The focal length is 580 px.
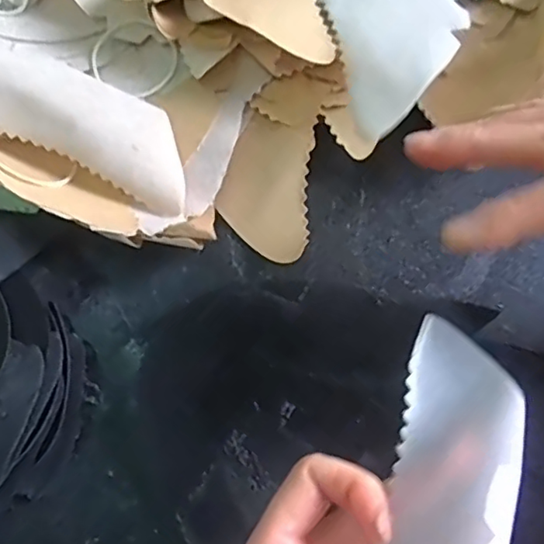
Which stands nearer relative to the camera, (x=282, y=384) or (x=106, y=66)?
(x=282, y=384)

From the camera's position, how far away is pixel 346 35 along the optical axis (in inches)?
12.43

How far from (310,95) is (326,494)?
22.4 cm

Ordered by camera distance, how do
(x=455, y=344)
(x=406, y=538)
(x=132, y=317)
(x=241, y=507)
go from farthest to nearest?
(x=132, y=317)
(x=241, y=507)
(x=455, y=344)
(x=406, y=538)

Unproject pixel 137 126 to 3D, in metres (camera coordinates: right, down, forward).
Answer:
(-0.073, -0.078, 0.327)

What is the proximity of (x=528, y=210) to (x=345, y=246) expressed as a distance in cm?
14.7

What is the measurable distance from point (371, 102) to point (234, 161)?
0.082m

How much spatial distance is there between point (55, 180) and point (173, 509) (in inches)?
7.55

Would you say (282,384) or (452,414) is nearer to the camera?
(452,414)

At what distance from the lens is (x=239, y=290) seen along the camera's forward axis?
1.045 ft

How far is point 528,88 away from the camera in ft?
1.007

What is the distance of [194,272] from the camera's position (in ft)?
1.097

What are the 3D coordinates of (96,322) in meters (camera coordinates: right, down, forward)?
(-0.099, 0.029, 0.328)

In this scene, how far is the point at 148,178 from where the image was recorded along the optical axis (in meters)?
0.318

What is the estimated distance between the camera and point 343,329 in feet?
1.044

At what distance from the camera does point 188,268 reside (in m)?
0.335

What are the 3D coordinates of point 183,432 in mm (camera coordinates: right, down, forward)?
(-47, 87, 305)

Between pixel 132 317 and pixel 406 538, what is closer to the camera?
pixel 406 538

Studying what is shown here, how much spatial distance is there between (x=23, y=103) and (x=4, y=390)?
0.153 metres

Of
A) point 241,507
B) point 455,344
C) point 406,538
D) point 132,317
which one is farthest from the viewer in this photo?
point 132,317

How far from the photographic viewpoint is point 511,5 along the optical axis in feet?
1.090

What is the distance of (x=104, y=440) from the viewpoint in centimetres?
30.8

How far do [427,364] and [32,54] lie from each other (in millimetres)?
273
